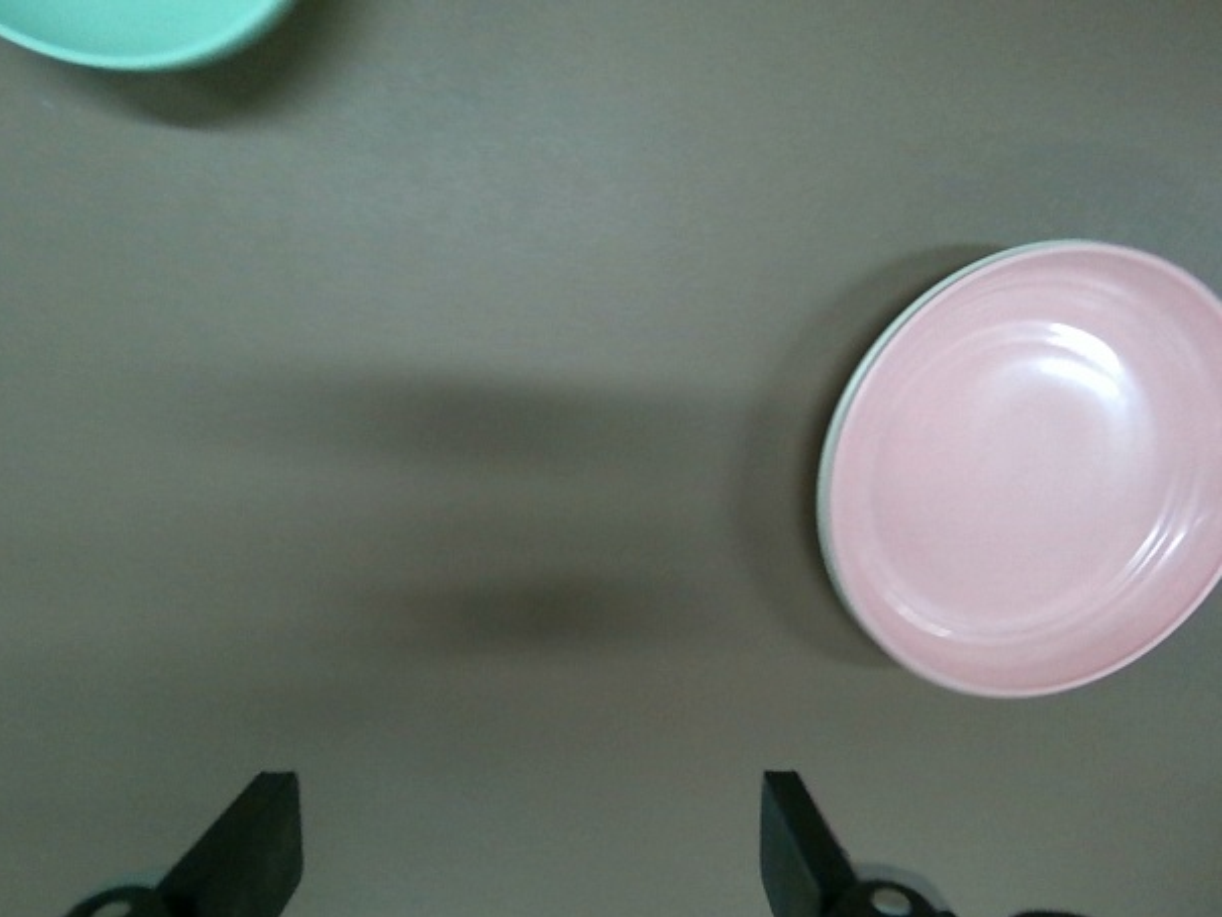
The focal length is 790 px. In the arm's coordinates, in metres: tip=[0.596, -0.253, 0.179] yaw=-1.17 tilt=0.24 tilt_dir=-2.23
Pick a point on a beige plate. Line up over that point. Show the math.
Beige plate: pixel (833, 530)
Going straight down, the gripper lands at: (505, 514)
Offset right in the image ≈ 0.139 m
Offset up in the image ≈ -0.009 m
Image right, in the arm's axes = (cos(yaw), sin(yaw)) = (cos(-1.17), sin(-1.17)) = (0.390, -0.921)
Image up, in the arm's axes = (-sin(yaw), cos(yaw)) = (0.921, 0.390)
Move = offset right * image right + offset up * image up = 0.139 * (0.390, -0.921) + (-0.009) * (0.921, 0.390) = (0.046, -0.132) m
New position = tip + move = (0.596, -0.253) + (0.046, -0.132) = (0.642, -0.385) m
Length of the move = sqrt(0.046^2 + (-0.132)^2) = 0.140 m
Lined up already (within 0.02 m)? 0.140 >= 0.02, so no
